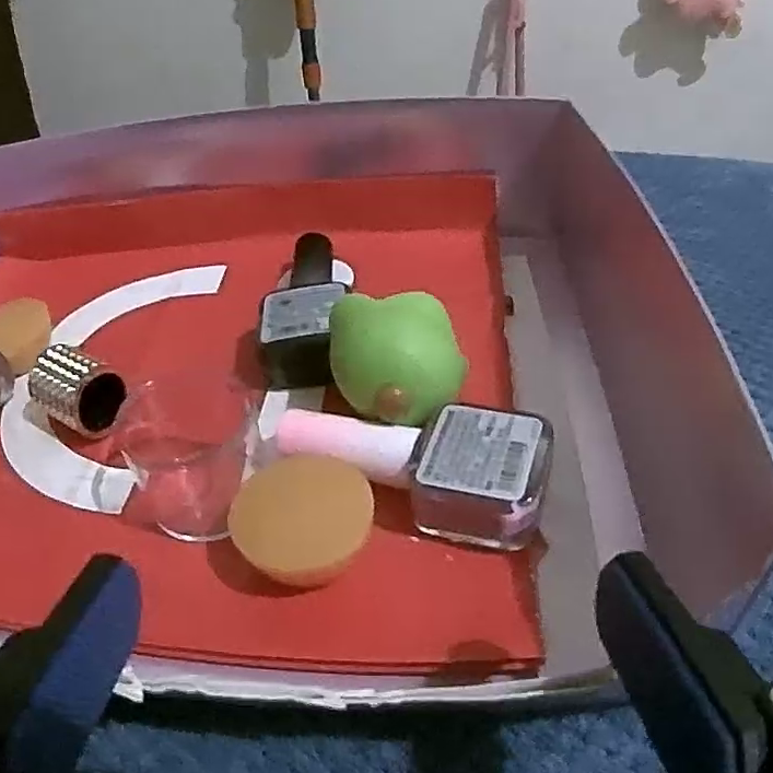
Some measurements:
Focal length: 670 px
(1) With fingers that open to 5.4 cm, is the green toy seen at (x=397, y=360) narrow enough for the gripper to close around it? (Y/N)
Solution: Y.
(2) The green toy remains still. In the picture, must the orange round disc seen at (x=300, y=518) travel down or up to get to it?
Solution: Up.
